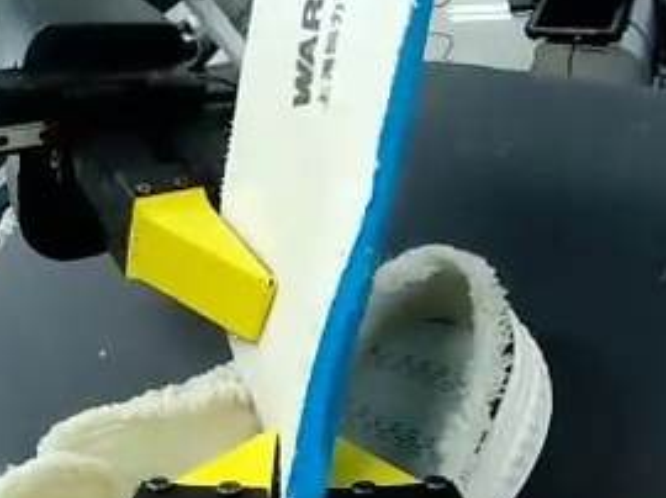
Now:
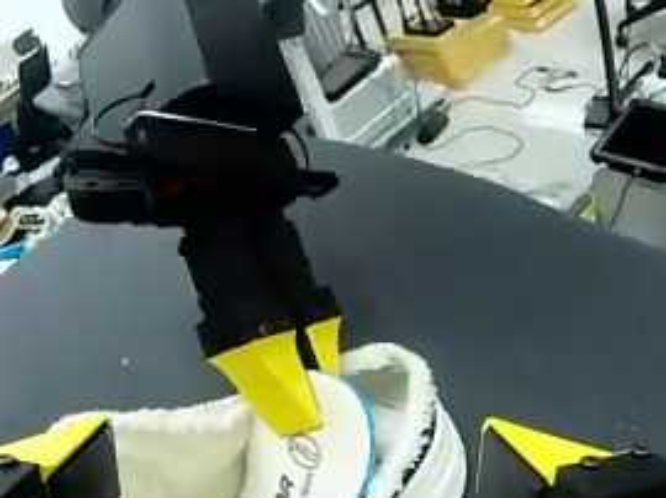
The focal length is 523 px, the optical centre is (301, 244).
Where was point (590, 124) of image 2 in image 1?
[516, 7]
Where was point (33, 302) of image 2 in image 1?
[3, 322]
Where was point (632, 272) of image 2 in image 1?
[622, 115]
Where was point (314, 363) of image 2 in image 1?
moved
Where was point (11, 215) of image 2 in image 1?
out of view
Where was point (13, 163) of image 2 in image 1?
out of view
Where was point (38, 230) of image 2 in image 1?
out of view
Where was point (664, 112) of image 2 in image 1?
out of view
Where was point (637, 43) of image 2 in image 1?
out of view
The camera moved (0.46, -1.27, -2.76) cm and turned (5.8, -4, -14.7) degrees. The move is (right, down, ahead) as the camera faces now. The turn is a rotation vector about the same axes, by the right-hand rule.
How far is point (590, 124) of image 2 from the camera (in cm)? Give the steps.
In image 1: (516, 7)
Lens distortion: too large to triangulate
Depth by eye ~ 155.2 cm
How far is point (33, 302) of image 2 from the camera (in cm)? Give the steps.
In image 1: (3, 322)
Lens distortion: too large to triangulate
Depth by eye ~ 47.4 cm
